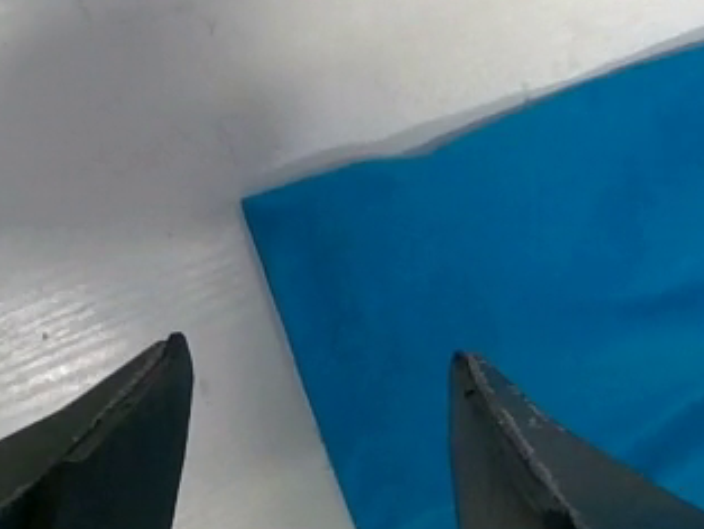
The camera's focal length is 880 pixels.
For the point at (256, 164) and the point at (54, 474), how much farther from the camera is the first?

Roughly 121 millimeters farther from the camera.

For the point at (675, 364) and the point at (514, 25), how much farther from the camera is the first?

Roughly 39 millimeters farther from the camera.

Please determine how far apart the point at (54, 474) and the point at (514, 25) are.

~171 millimeters

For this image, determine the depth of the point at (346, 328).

Around 230 millimeters.

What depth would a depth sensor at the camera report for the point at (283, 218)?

I'd say 216 millimeters.

